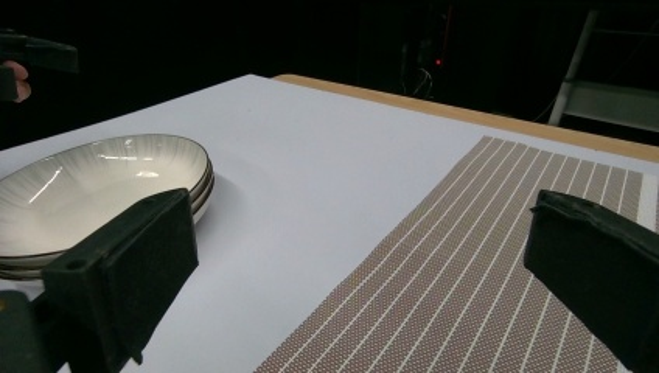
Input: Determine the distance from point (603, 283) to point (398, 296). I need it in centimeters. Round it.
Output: 17 centimeters
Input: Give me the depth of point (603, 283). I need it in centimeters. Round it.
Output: 7 centimeters
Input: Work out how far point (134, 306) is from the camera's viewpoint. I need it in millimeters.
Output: 65 millimeters
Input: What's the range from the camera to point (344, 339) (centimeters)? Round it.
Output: 20 centimeters
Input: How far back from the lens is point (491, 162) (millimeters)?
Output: 355 millimeters
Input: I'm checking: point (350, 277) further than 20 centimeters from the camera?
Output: yes
